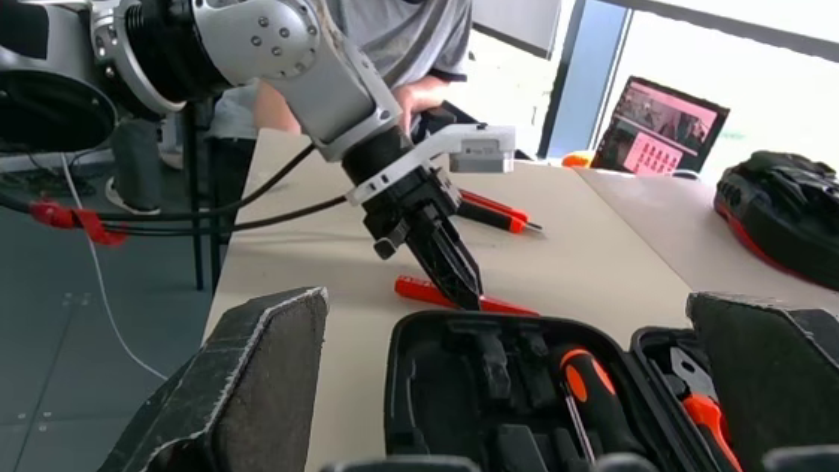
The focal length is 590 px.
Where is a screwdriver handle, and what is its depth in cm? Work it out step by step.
Position in the image: (585, 375)
Endpoints: (581, 413), (617, 395)
Span in pixels = sqrt((617 - 581)^2 + (413 - 395)^2) = 40 px
Real span: about 2.2 cm
Depth = focal length * real span / span in pixels = 590 * 2.2 / 40 = 32.5 cm
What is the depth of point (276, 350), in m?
0.08
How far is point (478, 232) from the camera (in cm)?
54.2
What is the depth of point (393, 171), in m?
0.37
